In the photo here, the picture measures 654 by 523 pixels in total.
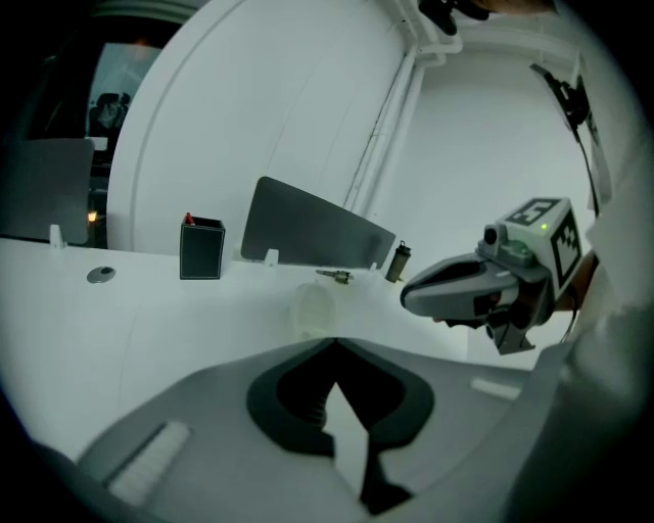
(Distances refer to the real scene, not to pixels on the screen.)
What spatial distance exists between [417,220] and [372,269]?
1.414 feet

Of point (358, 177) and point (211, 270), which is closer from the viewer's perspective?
point (211, 270)

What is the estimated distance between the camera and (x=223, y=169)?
0.435 metres

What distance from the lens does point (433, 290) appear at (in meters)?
0.113

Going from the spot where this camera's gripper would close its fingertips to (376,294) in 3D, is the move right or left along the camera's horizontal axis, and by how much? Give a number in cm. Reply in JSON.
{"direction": "right", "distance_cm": 17.0}

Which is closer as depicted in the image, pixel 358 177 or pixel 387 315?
pixel 387 315

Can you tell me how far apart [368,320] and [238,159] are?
2.230 feet

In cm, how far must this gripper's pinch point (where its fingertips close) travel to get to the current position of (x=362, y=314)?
30.4

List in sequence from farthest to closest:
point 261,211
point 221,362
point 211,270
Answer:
point 261,211 > point 211,270 > point 221,362

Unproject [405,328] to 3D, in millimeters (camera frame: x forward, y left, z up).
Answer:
(385, -213, -188)

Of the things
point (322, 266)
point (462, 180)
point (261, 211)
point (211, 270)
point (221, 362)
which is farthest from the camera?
point (462, 180)

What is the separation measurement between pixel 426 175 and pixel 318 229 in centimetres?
85.9

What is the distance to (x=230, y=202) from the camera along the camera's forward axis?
0.506 meters

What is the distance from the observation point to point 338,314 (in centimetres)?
35.5

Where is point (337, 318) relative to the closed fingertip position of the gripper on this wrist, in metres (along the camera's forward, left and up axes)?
(0.227, -0.012, -0.077)

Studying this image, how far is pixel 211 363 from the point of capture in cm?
14.2

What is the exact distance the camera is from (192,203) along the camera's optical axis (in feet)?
1.362

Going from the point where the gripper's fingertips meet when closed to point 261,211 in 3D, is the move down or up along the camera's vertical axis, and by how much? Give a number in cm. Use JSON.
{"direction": "up", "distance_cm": 18.4}

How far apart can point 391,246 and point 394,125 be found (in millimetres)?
909

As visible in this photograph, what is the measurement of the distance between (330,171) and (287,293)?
67.6 centimetres

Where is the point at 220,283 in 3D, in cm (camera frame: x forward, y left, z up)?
(29.3, 23.6, -4.8)

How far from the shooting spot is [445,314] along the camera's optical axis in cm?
10.6

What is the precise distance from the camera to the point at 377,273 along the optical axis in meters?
0.892

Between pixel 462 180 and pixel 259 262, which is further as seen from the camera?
pixel 462 180

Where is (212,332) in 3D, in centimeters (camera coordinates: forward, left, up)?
(18.3, 17.2, -10.5)

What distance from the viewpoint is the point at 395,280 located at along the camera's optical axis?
2.644 feet

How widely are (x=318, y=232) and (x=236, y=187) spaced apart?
14.15 inches
